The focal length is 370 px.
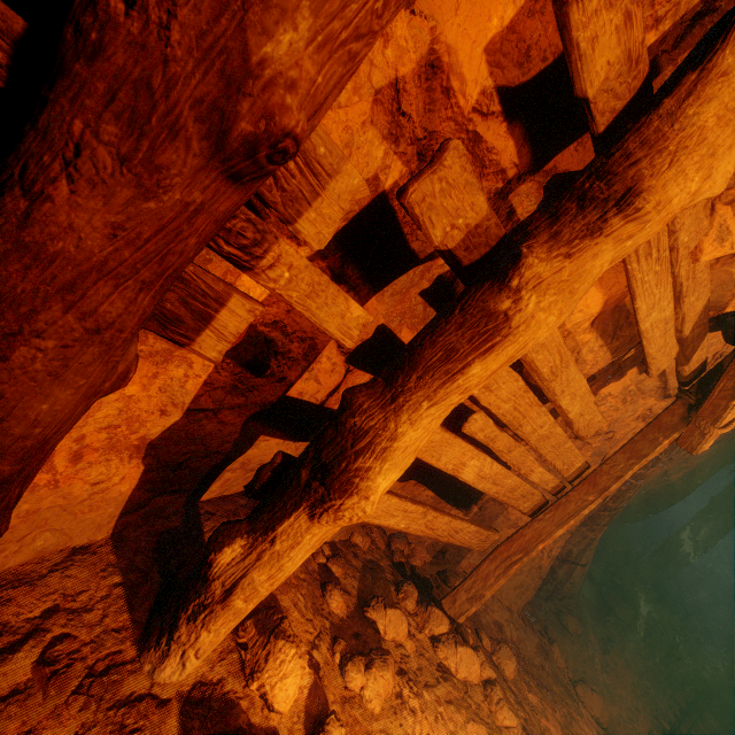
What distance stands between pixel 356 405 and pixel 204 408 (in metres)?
0.93

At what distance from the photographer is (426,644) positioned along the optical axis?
120 inches

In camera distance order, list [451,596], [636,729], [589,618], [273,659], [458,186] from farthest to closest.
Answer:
[589,618] > [636,729] > [451,596] > [273,659] > [458,186]

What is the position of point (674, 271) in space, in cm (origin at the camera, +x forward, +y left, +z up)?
(215, -180, 56)

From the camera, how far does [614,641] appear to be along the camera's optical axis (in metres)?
5.80

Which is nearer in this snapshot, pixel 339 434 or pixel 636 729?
pixel 339 434

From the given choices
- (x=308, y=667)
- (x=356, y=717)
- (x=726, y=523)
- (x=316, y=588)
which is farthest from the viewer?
(x=726, y=523)

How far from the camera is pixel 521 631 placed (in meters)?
4.54

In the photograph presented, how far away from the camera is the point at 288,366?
2.05 meters

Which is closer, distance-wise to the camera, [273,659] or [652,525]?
[273,659]

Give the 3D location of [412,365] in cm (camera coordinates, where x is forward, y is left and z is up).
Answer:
(135, -17, 1)

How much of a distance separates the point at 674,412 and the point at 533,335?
2.71 meters

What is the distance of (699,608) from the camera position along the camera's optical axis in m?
7.70

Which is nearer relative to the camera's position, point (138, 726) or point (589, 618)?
point (138, 726)

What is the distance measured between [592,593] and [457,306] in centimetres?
760

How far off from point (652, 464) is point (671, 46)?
4975mm

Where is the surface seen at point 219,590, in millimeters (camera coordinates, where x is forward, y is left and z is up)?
(1542, 619, -937)

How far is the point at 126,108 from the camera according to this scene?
2.00ft

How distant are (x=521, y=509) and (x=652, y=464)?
9.59 ft

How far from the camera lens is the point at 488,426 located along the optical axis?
224 centimetres

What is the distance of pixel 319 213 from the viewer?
1074mm

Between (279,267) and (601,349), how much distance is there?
269cm

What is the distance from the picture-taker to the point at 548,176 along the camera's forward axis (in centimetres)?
180
